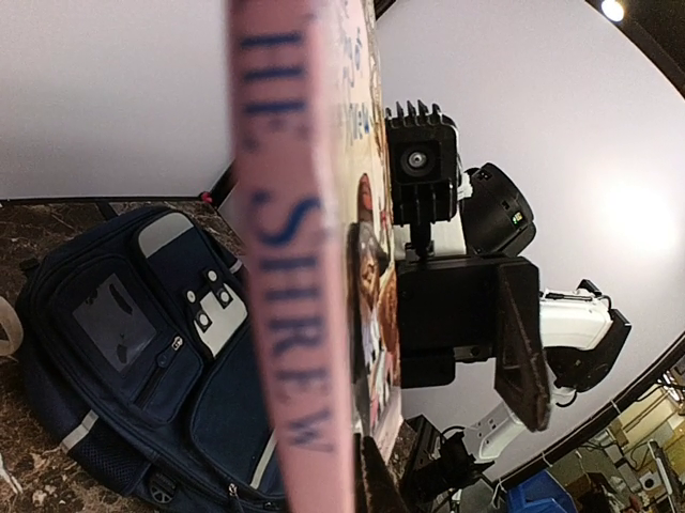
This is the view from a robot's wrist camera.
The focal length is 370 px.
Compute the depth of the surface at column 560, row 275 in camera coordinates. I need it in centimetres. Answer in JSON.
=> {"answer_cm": 65}
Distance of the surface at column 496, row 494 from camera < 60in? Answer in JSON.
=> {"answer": true}
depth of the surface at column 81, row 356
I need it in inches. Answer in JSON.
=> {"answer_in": 10}
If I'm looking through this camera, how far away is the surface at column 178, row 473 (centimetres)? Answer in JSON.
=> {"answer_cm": 29}
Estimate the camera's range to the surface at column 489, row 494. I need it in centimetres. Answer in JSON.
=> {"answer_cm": 69}
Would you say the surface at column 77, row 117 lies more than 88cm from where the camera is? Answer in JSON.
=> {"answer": false}
